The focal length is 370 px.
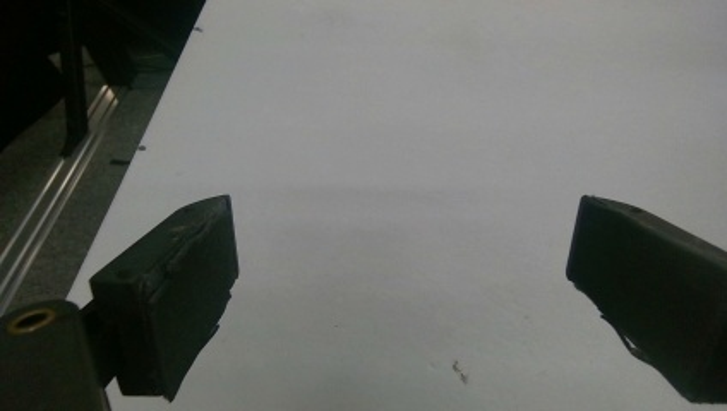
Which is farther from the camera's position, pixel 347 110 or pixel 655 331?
pixel 347 110

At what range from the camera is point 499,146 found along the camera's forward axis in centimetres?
21.2

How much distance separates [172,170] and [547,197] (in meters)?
0.193

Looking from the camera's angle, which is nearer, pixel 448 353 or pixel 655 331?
pixel 655 331

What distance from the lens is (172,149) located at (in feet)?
0.651

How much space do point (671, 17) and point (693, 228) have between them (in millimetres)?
271

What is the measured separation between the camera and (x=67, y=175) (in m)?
1.147

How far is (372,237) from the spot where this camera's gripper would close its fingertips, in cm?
5.8

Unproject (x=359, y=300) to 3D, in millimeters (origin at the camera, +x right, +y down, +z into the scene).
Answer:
(-1, 39, 149)

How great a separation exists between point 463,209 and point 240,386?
123mm

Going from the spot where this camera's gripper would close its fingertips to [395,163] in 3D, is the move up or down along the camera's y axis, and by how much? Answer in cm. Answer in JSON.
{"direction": "up", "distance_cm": 2.9}

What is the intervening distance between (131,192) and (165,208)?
22mm

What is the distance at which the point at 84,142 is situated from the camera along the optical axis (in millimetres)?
1236

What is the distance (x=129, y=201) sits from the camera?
175 millimetres

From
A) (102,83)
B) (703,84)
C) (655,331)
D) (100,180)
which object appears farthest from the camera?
(102,83)

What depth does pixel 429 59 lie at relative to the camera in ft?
0.876

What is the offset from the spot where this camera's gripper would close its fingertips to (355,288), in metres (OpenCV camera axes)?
(-0.013, 0.028, 0.040)

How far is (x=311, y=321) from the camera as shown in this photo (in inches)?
5.63

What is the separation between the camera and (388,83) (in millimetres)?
246

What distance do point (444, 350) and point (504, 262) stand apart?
0.050 m

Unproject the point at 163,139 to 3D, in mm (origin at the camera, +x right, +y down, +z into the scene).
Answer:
(-109, -36, 203)

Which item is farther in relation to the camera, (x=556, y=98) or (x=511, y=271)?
(x=556, y=98)

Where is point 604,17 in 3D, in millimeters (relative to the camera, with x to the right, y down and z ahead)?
(219, -169, 332)

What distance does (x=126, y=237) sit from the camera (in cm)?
16.2

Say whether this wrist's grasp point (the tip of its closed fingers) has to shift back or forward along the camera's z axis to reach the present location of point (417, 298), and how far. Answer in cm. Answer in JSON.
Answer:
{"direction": "forward", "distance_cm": 3.9}

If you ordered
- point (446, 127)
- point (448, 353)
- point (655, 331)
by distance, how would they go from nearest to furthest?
point (655, 331), point (448, 353), point (446, 127)

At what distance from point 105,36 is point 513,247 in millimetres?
1490
